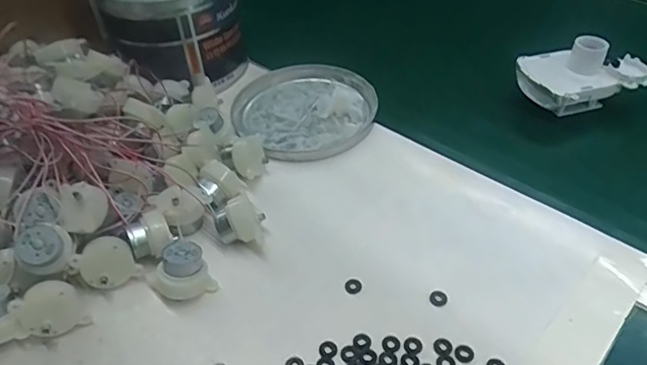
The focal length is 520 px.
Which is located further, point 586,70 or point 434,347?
point 586,70

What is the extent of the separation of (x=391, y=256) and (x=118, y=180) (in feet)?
0.660

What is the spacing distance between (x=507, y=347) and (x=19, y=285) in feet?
0.994

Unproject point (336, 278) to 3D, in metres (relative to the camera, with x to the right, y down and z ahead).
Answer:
(0.009, 0.063, 0.336)

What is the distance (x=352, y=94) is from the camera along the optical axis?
471 millimetres

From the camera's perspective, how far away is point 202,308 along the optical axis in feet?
1.079

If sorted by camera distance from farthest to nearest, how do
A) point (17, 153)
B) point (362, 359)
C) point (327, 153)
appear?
1. point (327, 153)
2. point (17, 153)
3. point (362, 359)

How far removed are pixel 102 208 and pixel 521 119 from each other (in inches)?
14.27

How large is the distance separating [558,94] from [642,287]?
0.174m

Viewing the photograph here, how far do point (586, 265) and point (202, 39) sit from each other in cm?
36.1

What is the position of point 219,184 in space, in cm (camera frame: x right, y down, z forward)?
(-7.7, 0.1, 37.9)

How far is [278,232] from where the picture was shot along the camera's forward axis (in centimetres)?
36.9

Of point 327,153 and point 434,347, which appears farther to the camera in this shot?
point 327,153

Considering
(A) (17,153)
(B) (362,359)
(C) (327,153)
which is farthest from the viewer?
(C) (327,153)

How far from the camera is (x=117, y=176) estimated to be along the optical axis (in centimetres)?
37.0

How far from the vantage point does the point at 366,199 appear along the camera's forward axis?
1.243 feet

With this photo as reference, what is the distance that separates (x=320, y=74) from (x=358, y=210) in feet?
0.602

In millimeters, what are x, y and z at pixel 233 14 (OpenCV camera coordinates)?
(-85, -159, 487)

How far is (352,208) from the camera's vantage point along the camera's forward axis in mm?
374

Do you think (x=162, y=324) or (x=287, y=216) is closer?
(x=162, y=324)

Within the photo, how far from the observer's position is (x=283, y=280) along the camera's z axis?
0.337 metres

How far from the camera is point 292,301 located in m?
0.327

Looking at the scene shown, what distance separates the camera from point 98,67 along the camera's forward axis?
1.324 feet
